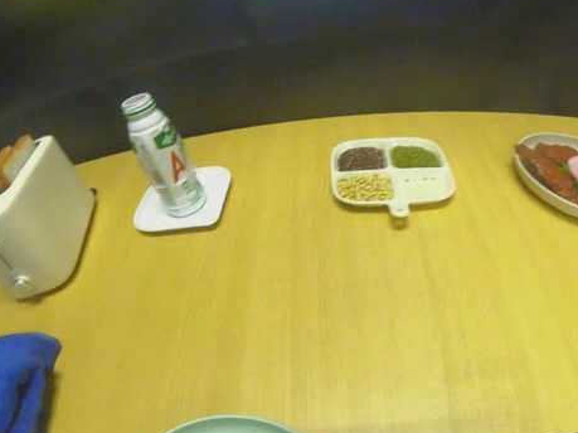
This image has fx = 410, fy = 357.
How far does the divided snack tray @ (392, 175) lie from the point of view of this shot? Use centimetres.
53.4 centimetres
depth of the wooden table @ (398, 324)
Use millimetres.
367 millimetres
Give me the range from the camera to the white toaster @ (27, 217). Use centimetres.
38.1 centimetres
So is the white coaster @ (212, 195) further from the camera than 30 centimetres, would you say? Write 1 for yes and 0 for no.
1
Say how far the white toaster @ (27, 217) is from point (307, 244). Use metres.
0.326 metres
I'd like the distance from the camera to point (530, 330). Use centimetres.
33.1 centimetres
